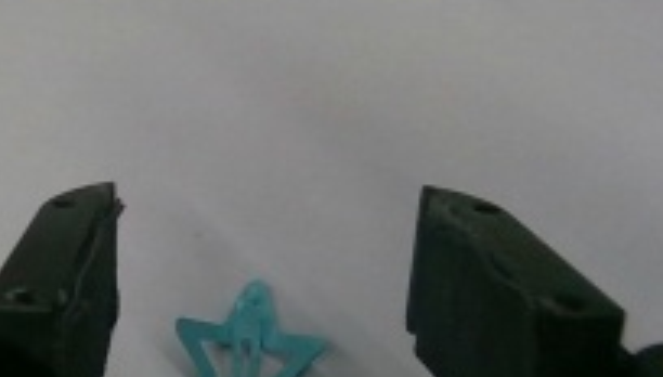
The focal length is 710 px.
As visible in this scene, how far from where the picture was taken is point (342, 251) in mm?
137

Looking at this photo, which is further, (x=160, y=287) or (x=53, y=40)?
(x=53, y=40)

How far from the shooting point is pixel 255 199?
14.1cm

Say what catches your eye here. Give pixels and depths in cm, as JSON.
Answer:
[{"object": "small teal star-shaped hair clip", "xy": [251, 365], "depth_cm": 12.4}]

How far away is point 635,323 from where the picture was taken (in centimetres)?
13.6

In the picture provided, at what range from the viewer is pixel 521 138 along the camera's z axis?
152 mm

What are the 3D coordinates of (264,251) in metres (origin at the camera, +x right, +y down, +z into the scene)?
(-0.013, 0.012, 0.136)

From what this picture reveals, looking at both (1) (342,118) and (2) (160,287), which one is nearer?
(2) (160,287)

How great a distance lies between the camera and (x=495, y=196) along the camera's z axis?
146mm

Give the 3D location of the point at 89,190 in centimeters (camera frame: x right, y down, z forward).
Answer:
(-3.3, 0.0, 9.3)

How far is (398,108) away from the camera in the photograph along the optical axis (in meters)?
0.154

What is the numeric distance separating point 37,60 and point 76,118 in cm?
2.1

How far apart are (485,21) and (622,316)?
107mm

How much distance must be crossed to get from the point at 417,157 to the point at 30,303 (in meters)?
0.096

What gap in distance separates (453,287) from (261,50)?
8.8cm

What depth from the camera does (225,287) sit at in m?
0.132

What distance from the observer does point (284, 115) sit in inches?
5.95
